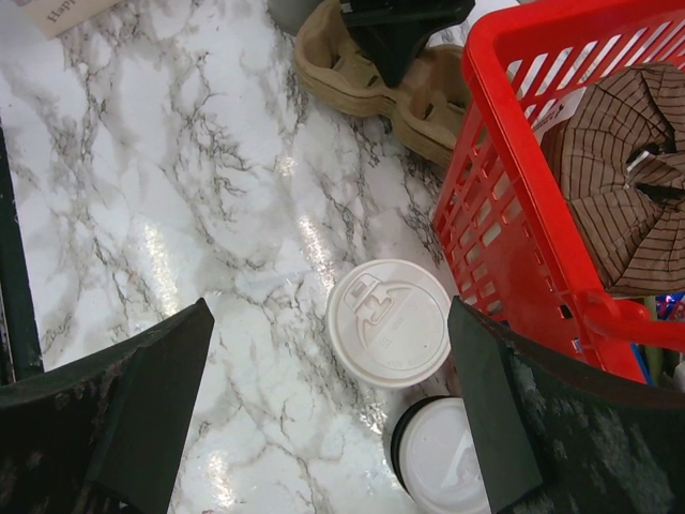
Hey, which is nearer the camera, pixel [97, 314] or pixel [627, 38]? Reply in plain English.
Pixel [627, 38] is the nearer one.
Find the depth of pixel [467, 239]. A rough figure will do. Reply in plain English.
The camera is 333 millimeters from pixel [467, 239].
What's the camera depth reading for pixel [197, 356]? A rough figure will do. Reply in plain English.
About 138 millimeters from the camera.
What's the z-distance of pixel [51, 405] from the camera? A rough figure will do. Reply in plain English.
The camera is 70 millimeters from pixel [51, 405].
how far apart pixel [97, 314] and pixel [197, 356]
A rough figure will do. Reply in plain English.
Around 311 millimeters, point to point.
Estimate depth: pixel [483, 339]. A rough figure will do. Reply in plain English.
Close to 114 millimeters.
